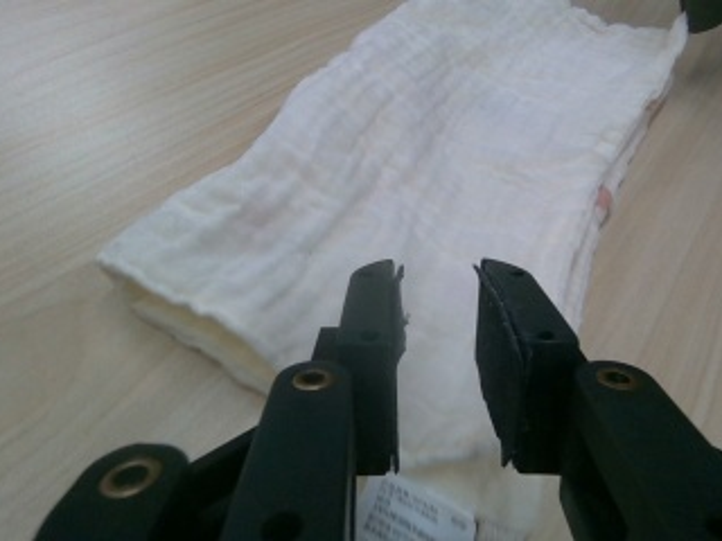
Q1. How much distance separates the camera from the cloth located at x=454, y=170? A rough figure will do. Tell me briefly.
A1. 198 mm or so.

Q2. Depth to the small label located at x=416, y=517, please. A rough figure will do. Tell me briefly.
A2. Somewhere near 116 mm.

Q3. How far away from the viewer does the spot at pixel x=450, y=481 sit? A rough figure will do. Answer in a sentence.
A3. It's about 128 mm away.

